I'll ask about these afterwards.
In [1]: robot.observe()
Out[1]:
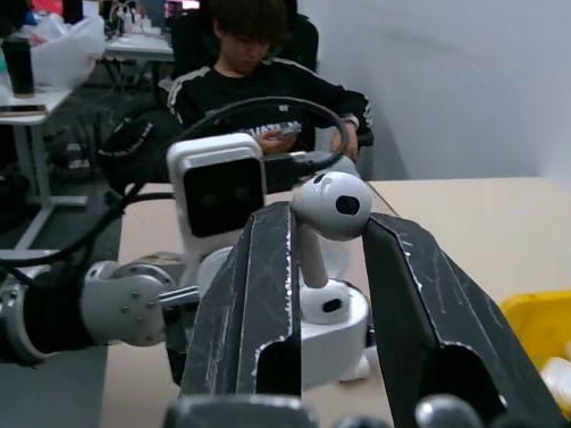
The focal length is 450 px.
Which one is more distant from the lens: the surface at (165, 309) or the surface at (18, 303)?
surface at (18, 303)
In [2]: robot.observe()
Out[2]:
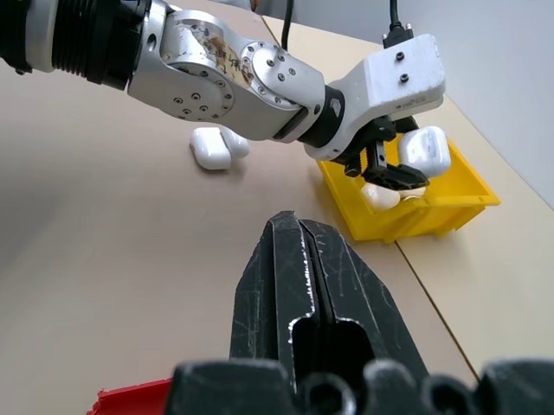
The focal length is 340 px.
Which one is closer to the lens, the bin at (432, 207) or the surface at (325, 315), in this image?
surface at (325, 315)
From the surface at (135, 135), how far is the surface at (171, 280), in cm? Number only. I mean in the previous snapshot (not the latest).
101
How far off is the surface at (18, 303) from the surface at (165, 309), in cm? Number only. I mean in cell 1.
15
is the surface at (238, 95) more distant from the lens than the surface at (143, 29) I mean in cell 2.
yes
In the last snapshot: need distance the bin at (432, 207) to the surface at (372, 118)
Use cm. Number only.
13
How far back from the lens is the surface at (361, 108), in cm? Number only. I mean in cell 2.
25
